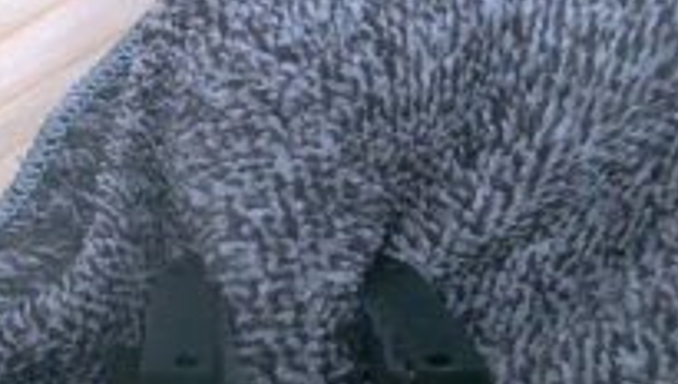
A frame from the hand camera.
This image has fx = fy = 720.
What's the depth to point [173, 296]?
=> 8.3 centimeters
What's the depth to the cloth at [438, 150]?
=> 9.7 centimeters
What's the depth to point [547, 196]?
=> 9.7 centimeters
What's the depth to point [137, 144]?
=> 9.6 centimeters
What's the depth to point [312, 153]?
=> 9.1 centimeters
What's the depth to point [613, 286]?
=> 9.6 centimeters
